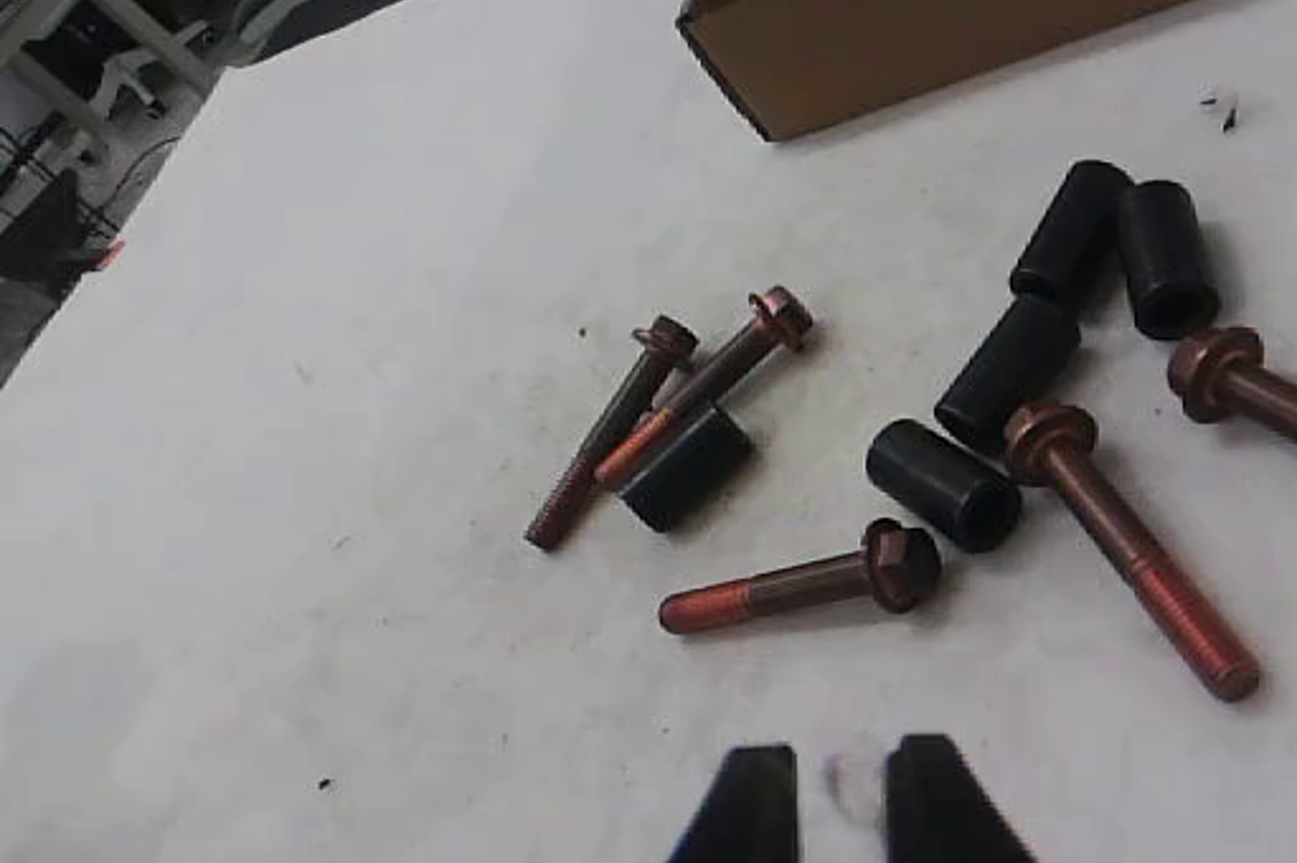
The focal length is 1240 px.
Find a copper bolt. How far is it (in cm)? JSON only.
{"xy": [668, 343], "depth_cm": 33.5}
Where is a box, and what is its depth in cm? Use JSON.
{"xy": [831, 8], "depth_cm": 33.8}
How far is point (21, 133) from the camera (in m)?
2.27
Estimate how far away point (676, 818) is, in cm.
25.5
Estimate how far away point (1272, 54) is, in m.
0.29
